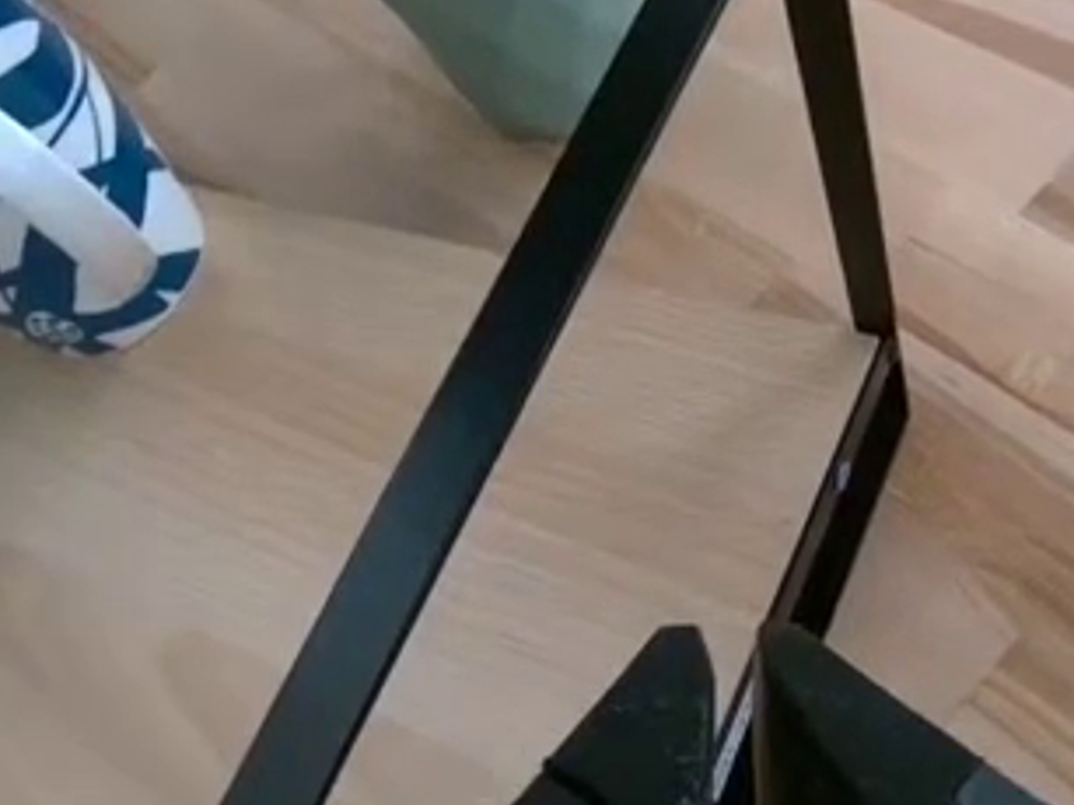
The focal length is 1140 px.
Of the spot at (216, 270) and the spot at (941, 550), the spot at (941, 550) is lower.
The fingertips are 6.9 in off the table.
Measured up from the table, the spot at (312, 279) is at 1.8 in.
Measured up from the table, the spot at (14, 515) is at 1.8 in.
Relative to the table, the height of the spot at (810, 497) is 1.8 in.
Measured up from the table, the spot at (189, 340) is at 1.8 in.
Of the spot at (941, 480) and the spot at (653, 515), the spot at (941, 480) is lower.
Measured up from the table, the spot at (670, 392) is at 1.8 in.
